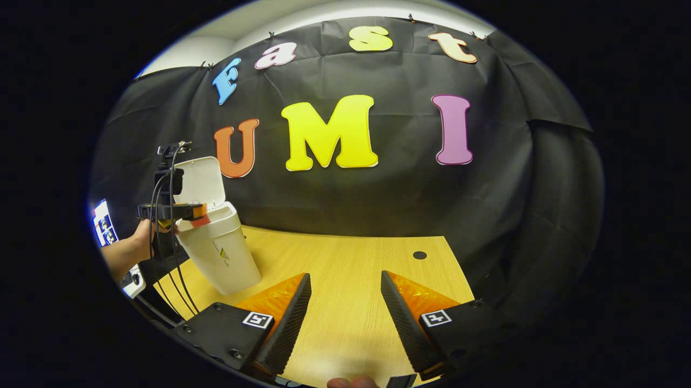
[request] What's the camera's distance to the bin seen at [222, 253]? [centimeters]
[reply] Roughly 35.4 centimeters.
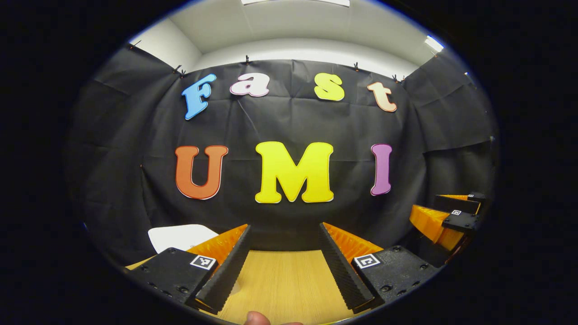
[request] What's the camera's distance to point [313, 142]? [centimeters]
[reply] Roughly 63.0 centimeters.
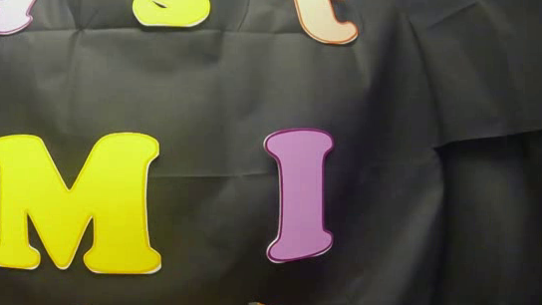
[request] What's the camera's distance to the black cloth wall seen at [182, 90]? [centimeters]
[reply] Roughly 61.8 centimeters.
